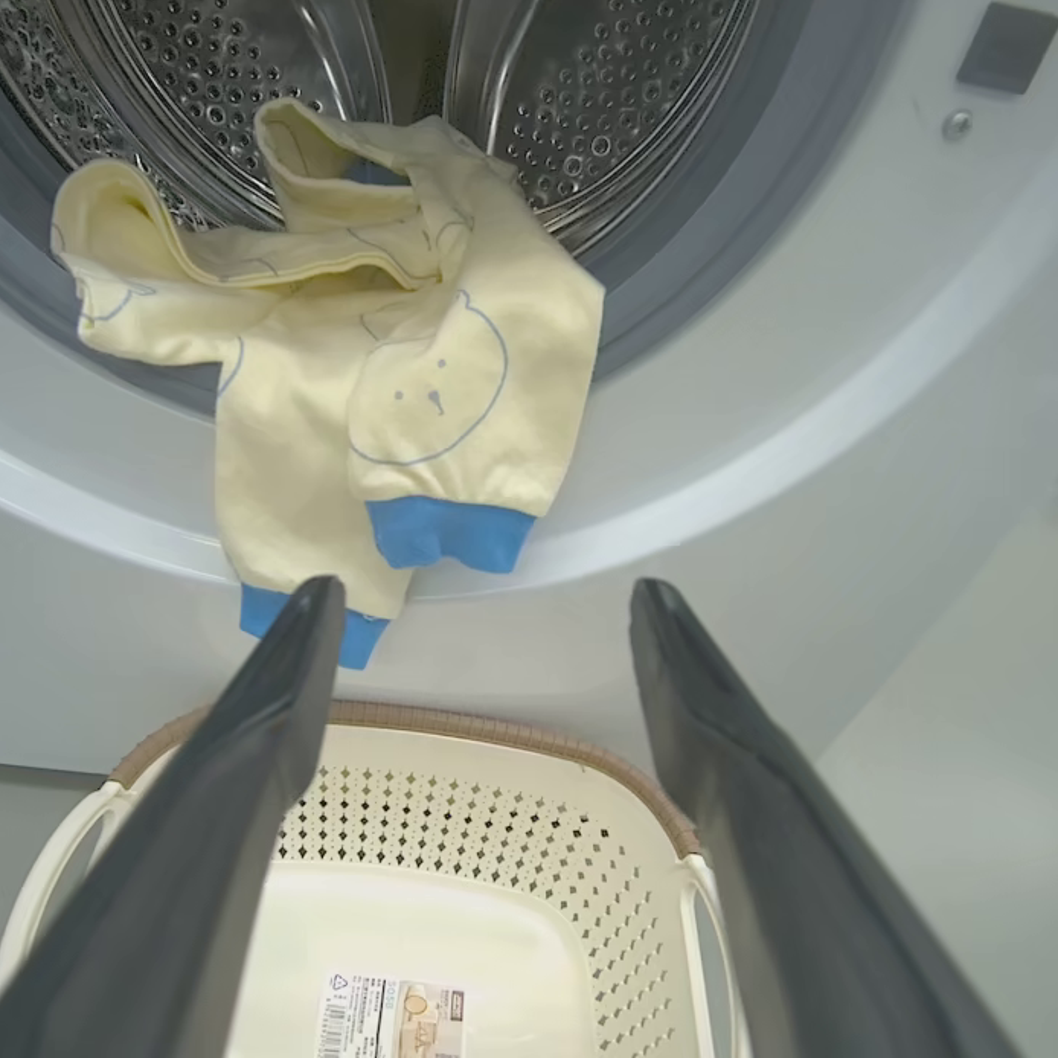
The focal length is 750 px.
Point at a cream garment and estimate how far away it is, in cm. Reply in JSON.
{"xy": [394, 320], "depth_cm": 33.3}
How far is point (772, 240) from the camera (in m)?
0.263
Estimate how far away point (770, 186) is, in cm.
24.8
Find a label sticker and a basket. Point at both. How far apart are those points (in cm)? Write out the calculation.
Label sticker: pixel (394, 1017), depth ≈ 41.2 cm
Basket: pixel (488, 872), depth ≈ 46.3 cm
Offset in the image plane ≈ 7.7 cm
Depth offset = 46.3 − 41.2 = 5.1 cm
Straight-line distance = √(offset in the image plane² + depth offset²) = √(7.7² + 5.1²) = 9.2 cm
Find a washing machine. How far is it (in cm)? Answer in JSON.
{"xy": [901, 171], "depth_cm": 24.6}
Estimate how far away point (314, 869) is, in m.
0.469
